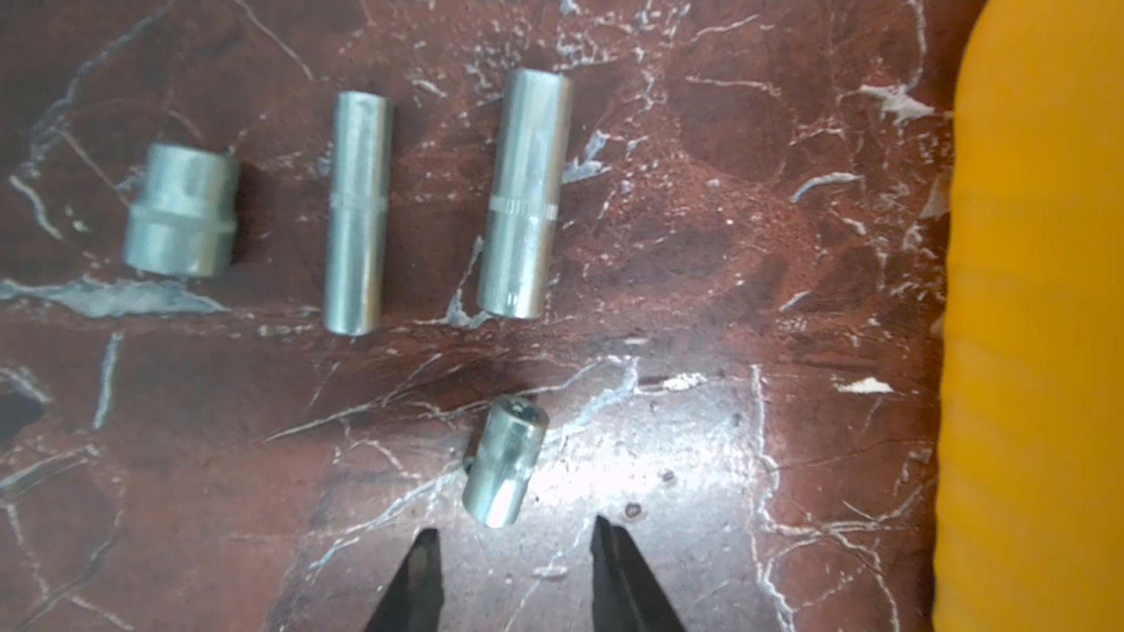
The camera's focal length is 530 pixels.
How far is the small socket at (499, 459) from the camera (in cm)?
11.5
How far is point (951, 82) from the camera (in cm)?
12.8
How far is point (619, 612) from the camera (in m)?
0.074
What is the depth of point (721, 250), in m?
0.128
